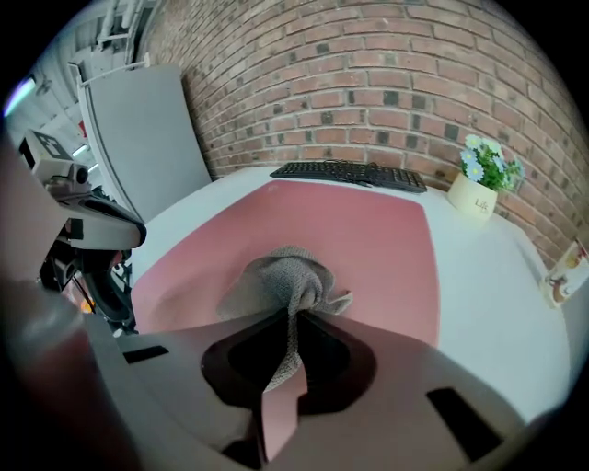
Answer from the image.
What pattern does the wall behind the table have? A brick pattern
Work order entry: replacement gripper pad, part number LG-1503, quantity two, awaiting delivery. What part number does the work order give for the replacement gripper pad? LG-1503
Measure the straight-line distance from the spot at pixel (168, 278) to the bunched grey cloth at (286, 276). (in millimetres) Around 200 millimeters.
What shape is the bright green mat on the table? The mat is pink, not green, and roughly rectangular
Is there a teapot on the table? No, there is no teapot in view.
